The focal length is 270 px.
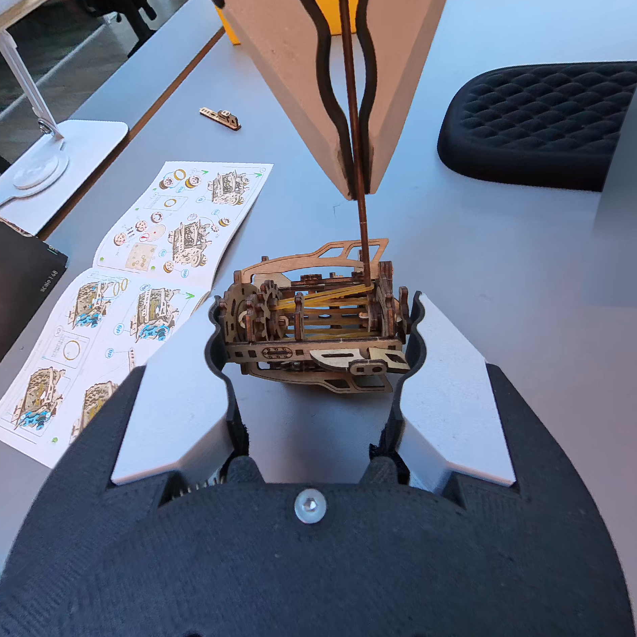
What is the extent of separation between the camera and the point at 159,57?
0.457 meters

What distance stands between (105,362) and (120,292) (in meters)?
0.062

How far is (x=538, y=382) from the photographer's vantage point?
153mm

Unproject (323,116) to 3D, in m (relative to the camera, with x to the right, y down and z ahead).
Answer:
(0.002, -0.063, 0.085)

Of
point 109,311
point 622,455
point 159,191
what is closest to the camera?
point 622,455

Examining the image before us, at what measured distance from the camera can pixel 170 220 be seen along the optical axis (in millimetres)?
267

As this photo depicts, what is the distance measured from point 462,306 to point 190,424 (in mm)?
173

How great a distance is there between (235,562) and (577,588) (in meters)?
0.055

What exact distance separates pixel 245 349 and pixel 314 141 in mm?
85

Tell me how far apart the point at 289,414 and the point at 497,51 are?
413 mm

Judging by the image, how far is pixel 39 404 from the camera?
213 mm

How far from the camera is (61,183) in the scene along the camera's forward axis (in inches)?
13.40

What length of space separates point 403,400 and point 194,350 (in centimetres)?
7.0

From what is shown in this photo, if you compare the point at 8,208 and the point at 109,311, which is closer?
the point at 109,311

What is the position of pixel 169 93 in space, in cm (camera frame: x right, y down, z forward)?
(-21.9, -32.9, 39.6)

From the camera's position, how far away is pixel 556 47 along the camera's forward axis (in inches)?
10.48

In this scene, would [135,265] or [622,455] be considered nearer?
[622,455]

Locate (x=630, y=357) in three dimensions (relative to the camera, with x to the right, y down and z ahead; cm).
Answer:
(17.1, 2.2, 14.9)

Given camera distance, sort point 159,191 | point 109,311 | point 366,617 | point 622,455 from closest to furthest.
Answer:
point 366,617 < point 622,455 < point 109,311 < point 159,191

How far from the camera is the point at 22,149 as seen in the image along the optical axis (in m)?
2.262

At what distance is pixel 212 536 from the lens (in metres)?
0.047

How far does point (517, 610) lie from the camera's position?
3.9 centimetres
